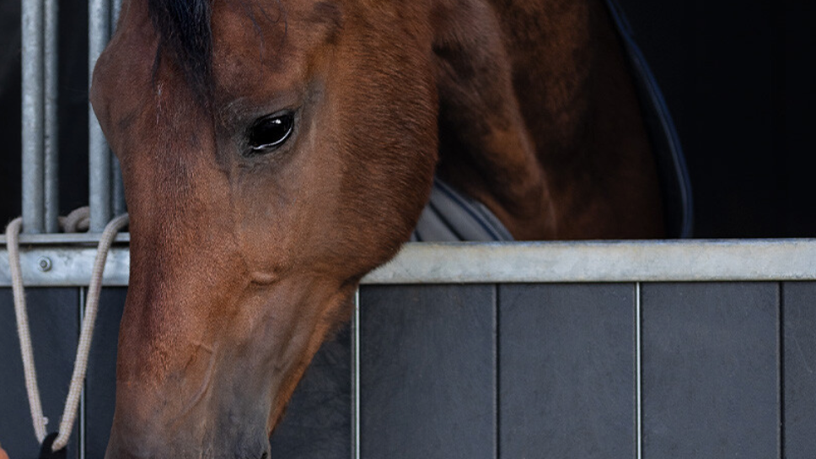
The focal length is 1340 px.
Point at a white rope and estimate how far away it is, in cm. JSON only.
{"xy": [83, 332], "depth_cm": 129.0}
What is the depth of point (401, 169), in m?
1.25
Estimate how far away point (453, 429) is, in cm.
139.2
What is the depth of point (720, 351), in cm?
138.1
